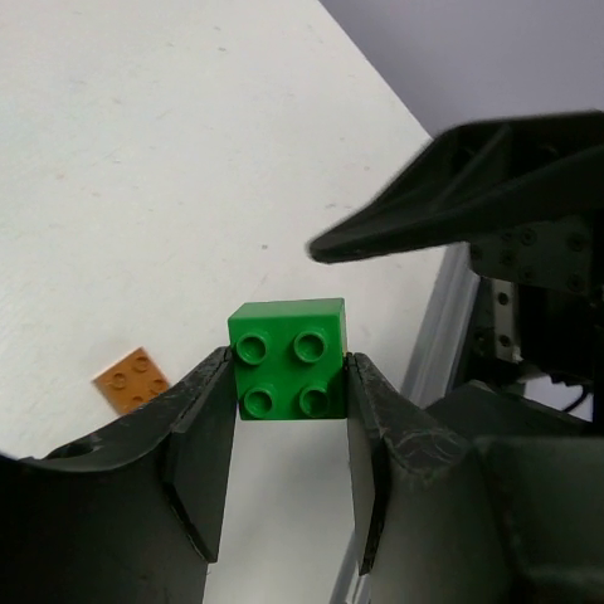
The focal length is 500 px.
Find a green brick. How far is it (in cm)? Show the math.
Pixel: (290, 359)
Edge pixels: (285, 300), (291, 420)
Span in pixels = √((291 − 285)² + (420 − 300)²) = 120 px
Actual span ≈ 3.5 cm
Depth = focal length × actual span ÷ span in pixels = 500 × 3.5 ÷ 120 = 14.6 cm
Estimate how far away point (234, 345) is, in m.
0.137
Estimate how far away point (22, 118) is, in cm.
29.1
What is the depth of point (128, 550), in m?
0.063
